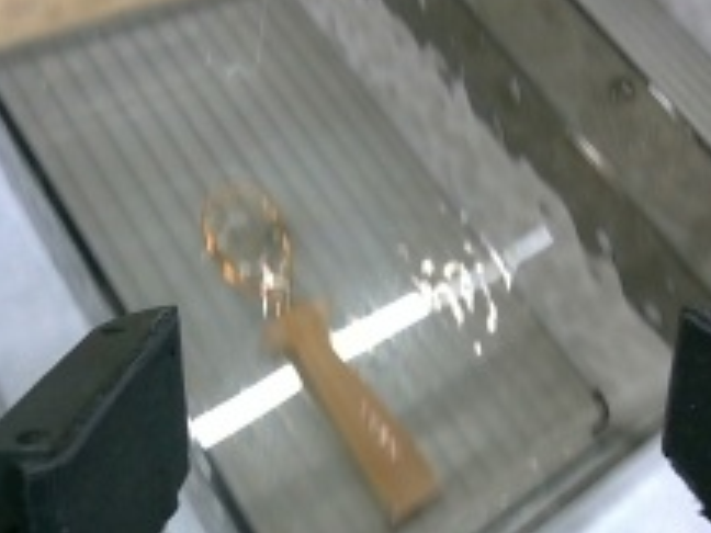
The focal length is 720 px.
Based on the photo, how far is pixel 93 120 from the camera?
283 millimetres

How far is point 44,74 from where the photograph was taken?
0.945 feet

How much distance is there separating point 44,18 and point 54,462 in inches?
10.82

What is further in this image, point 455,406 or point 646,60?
point 646,60

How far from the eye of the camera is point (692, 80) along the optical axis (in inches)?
14.63

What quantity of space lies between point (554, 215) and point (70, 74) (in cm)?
19.7

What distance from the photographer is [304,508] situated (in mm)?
229

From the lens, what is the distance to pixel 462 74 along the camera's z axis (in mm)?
263

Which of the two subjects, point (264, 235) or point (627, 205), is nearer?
point (627, 205)

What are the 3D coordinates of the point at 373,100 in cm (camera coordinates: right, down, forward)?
(0.8, -7.3, 31.7)

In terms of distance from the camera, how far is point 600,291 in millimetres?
248

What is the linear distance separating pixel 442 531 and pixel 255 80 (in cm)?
19.8

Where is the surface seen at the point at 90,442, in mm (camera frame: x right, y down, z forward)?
(-26, 17, 70)

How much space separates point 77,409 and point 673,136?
23.4 cm

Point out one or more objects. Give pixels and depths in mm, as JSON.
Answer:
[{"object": "wooden-handled spoon", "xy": [324, 363], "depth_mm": 253}]

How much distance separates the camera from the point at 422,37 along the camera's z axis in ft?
0.900

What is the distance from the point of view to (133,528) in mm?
81

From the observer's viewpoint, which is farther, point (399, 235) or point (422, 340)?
point (399, 235)
